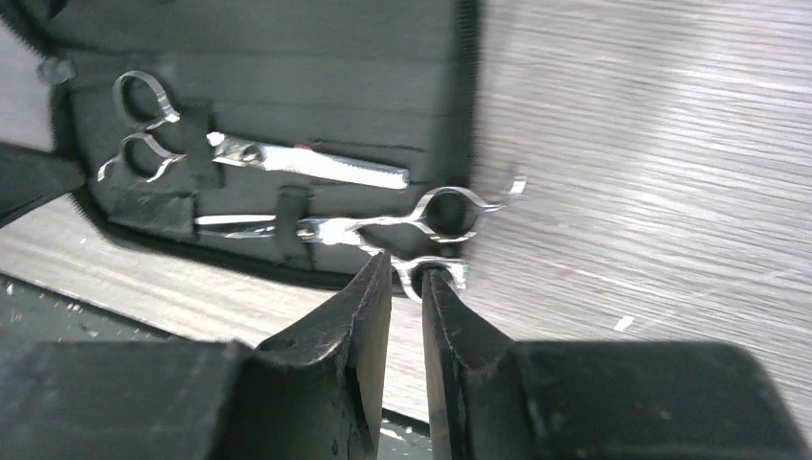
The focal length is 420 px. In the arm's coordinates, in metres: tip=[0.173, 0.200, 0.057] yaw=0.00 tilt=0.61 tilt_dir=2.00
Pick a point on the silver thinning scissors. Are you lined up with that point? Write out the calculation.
Silver thinning scissors: at (328, 230)
Going straight down, the gripper lands at: (428, 237)
Error right in the image ~ -0.049 m
Error up in the image ~ 0.000 m
Image right, in the arm's axes = (cos(yaw), sin(yaw)) = (cos(0.00), sin(0.00)) = (1.000, 0.000)
Image up, in the arm's axes = (-sin(yaw), cos(yaw)) = (0.000, 1.000)
Move = error right * image right + error up * image up = -0.049 * (1.000, 0.000) + 0.000 * (0.000, 1.000) = (-0.049, 0.000) m
New position = tip + move = (0.173, 0.200) + (-0.049, 0.000) = (0.124, 0.200) m
Distance to move = sqrt((-0.049)**2 + 0.000**2) = 0.049 m
Lined up (within 0.02 m)? 0.049 >= 0.02, so no
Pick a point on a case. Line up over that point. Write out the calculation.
Case: at (339, 77)
Going straight down, the gripper lands at: (428, 237)
Error right in the image ~ -0.040 m
Error up in the image ~ 0.069 m
Image right, in the arm's axes = (cos(yaw), sin(yaw)) = (cos(0.00), sin(0.00)) = (1.000, 0.000)
Image up, in the arm's axes = (-sin(yaw), cos(yaw)) = (0.000, 1.000)
Move = error right * image right + error up * image up = -0.040 * (1.000, 0.000) + 0.069 * (0.000, 1.000) = (-0.040, 0.069) m
New position = tip + move = (0.173, 0.200) + (-0.040, 0.069) = (0.133, 0.269) m
Distance to move = sqrt((-0.040)**2 + 0.069**2) = 0.080 m
Lined up before the move (within 0.02 m)? 0.080 >= 0.02, so no
